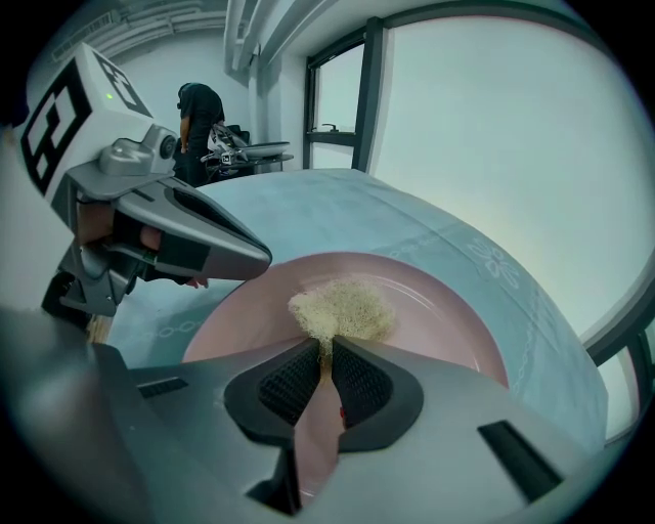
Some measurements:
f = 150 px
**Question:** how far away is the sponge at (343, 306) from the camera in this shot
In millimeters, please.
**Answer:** It's roughly 135 millimetres from the lens.

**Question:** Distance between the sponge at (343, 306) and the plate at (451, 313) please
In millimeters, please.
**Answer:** 114 millimetres

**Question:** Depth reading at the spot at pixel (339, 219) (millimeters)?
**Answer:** Close to 289 millimetres.

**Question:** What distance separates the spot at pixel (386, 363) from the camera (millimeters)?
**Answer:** Around 64 millimetres.

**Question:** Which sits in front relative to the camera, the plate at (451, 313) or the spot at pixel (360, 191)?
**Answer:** The plate at (451, 313).

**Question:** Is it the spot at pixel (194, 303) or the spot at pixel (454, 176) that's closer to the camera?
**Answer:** It looks like the spot at pixel (194, 303) is nearer.

